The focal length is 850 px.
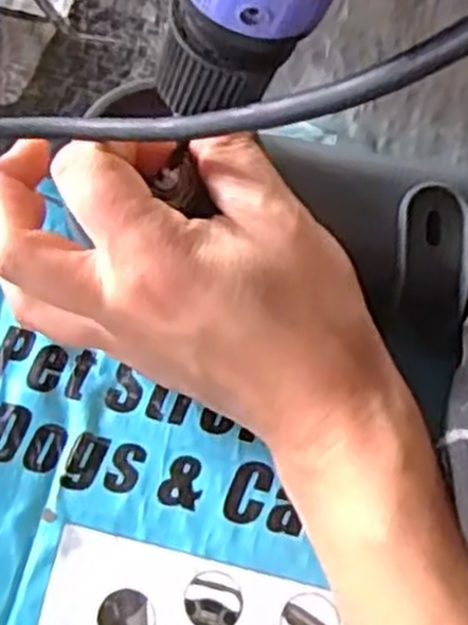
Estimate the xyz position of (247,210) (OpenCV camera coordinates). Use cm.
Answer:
(0.4, -3.1, 25.9)

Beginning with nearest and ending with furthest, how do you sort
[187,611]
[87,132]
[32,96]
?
[87,132]
[187,611]
[32,96]

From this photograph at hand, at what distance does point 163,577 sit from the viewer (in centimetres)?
29.3

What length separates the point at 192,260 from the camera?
242 millimetres

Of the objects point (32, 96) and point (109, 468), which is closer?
point (109, 468)

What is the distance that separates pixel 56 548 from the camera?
0.294m

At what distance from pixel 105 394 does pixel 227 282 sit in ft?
0.294

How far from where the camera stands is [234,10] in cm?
18.2

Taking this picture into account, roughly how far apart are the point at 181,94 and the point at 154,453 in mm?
136

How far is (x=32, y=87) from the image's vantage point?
0.337 metres

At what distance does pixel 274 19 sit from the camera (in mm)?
183

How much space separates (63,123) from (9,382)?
0.105 meters

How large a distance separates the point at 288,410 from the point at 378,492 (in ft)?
0.110

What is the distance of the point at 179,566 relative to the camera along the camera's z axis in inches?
11.57

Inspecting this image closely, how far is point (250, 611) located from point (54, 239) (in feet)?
0.461

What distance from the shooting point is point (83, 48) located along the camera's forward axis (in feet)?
1.135

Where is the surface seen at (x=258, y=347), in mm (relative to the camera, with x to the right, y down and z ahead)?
(7, 10, 248)

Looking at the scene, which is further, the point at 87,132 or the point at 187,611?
the point at 187,611

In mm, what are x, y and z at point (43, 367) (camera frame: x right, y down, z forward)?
(-70, 20, 309)

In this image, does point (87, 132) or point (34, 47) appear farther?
point (34, 47)

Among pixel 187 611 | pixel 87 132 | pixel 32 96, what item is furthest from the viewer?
pixel 32 96

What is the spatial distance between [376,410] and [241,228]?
66 mm

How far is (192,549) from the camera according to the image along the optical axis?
0.969ft
